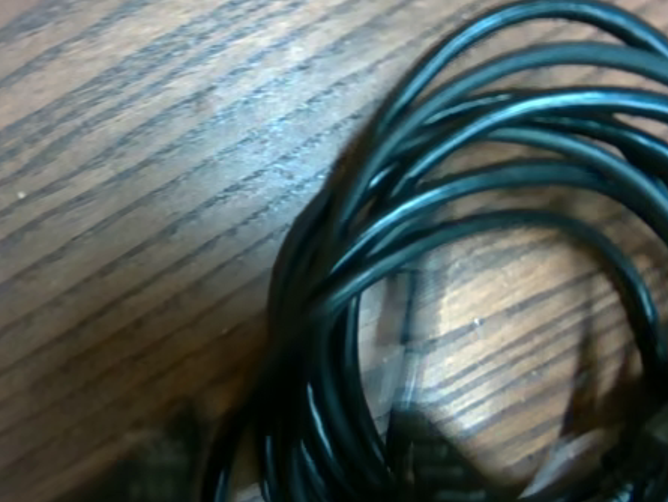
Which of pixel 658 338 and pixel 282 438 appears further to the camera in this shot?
pixel 658 338

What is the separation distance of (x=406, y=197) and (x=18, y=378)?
0.290 feet

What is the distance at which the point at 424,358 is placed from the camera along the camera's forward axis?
0.381 ft

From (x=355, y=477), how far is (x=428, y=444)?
0.082 feet

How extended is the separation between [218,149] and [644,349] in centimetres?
11.6

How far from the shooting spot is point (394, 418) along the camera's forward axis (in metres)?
0.11

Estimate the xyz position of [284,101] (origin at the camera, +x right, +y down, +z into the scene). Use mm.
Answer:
(-11, -34, 111)

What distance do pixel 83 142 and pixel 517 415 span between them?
11.9 centimetres

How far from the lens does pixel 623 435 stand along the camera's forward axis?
4.93 inches

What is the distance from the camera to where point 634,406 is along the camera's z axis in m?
0.13

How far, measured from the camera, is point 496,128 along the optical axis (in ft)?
0.33

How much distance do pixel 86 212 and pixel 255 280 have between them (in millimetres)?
39

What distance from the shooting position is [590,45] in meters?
0.10

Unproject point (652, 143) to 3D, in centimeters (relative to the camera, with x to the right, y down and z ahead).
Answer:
(6.7, -2.2, 10.4)

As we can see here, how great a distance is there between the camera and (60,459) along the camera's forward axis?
0.327ft

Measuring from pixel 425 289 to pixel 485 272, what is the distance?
16 millimetres

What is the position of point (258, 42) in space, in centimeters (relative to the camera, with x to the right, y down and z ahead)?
(-1.7, -4.7, 11.0)

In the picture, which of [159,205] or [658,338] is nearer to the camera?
[159,205]

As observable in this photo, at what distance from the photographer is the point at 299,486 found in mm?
100

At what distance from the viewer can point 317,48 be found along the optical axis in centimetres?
11.3

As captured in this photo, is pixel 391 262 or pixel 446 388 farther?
pixel 446 388
